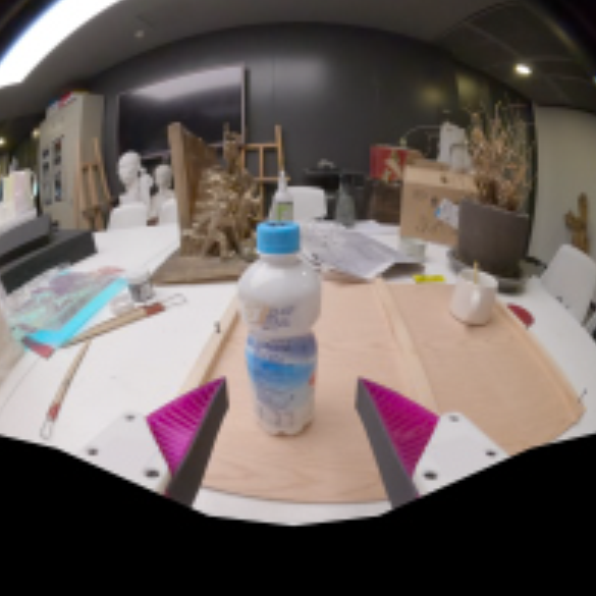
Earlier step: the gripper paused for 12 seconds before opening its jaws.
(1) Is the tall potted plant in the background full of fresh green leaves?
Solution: No, the plant in the pot looks dry and brown.
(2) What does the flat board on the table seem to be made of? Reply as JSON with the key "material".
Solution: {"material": "wood"}
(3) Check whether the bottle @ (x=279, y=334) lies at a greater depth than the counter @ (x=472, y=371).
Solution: nope
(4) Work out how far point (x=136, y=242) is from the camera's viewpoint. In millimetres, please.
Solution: roughly 913 mm
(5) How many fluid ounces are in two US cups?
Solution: 16 fluid ounces
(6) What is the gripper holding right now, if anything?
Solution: Nothing; its jaws are open.
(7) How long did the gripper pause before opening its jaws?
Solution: 12 seconds
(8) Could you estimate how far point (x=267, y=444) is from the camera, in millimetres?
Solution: roughly 241 mm
